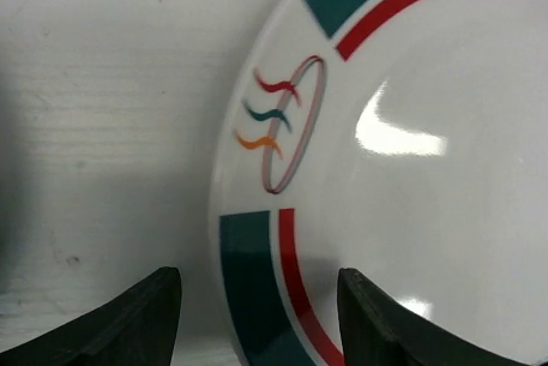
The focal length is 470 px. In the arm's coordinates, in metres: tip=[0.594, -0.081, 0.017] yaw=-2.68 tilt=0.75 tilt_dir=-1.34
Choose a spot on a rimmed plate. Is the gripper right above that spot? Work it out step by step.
Rimmed plate: pixel (438, 132)
Spot straight below the gripper: (255, 275)
Offset right in the picture ≈ 0.063 m
Offset up in the picture ≈ 0.045 m
Picture right, in the arm's axes = (cos(yaw), sin(yaw)) = (cos(-2.68), sin(-2.68)) = (-0.895, -0.445)
Picture up, in the arm's axes = (-sin(yaw), cos(yaw)) = (0.445, -0.895)
Move = offset right × picture right + offset up × picture up = 0.063 × (-0.895, -0.445) + 0.045 × (0.445, -0.895) = (-0.036, -0.068) m
Goal = tip + move = (0.594, -0.081) + (-0.036, -0.068) = (0.558, -0.149) m
Distance to move = √((-0.036)² + (-0.068)²) = 0.077 m
Lined up (within 0.02 m)? 0.077 ≥ 0.02, so no
